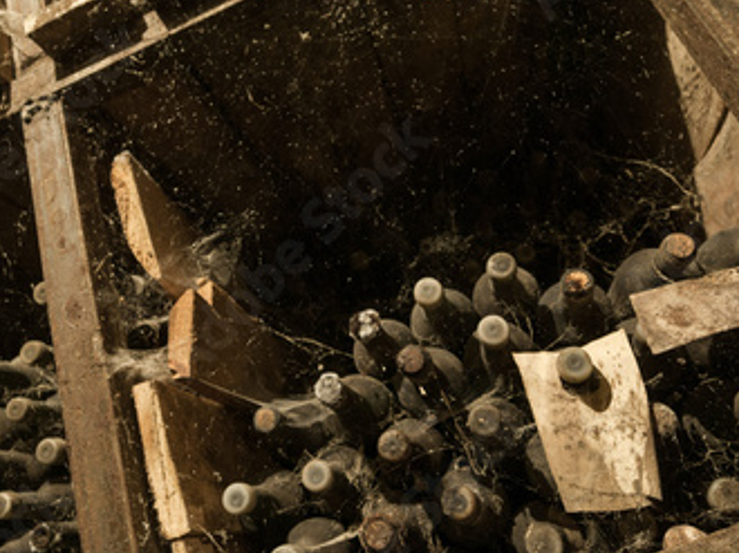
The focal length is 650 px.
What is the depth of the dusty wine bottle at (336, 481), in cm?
107.2
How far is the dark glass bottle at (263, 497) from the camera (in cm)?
112.5
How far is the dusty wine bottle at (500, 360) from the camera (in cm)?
110.6
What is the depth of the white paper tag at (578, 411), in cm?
82.8
